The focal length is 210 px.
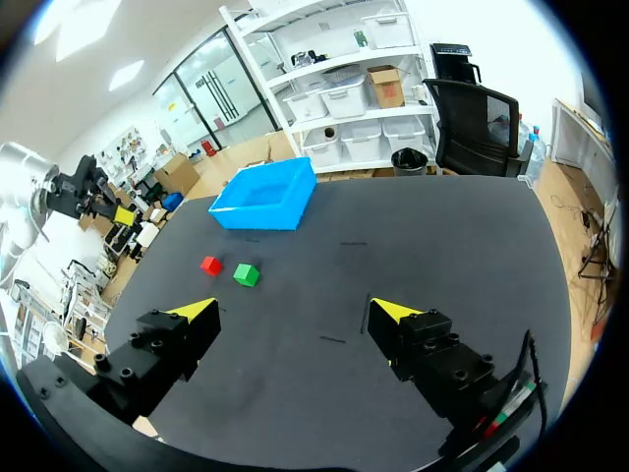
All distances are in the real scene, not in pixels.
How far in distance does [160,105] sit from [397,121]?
4648 mm

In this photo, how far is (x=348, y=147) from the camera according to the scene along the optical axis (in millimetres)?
1419

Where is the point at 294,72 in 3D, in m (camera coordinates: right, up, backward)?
(-0.054, 1.021, -1.067)

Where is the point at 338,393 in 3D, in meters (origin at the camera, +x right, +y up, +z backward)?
(0.043, -0.198, -0.190)

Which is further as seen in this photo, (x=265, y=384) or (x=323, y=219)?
(x=323, y=219)

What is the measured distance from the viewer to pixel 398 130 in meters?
1.263

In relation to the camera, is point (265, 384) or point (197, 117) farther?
point (197, 117)

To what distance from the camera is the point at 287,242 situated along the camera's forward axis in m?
0.401

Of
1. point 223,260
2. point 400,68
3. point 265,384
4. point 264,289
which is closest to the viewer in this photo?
point 265,384

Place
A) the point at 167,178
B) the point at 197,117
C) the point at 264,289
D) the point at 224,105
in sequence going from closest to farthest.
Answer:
1. the point at 264,289
2. the point at 167,178
3. the point at 224,105
4. the point at 197,117

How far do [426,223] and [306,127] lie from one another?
132.1 centimetres

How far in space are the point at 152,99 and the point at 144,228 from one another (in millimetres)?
3342

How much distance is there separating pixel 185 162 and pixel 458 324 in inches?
142.52

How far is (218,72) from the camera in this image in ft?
8.581

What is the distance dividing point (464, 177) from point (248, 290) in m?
0.489

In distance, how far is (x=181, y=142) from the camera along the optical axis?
381.7 centimetres

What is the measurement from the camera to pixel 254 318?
0.312m

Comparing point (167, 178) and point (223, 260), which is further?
point (167, 178)

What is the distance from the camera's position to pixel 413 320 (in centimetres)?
6.9

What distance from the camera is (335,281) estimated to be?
0.305 metres

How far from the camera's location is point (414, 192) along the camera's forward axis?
0.361 meters

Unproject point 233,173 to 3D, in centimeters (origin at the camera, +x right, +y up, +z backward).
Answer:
(-90.4, 73.3, -254.9)

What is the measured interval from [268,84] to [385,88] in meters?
0.780
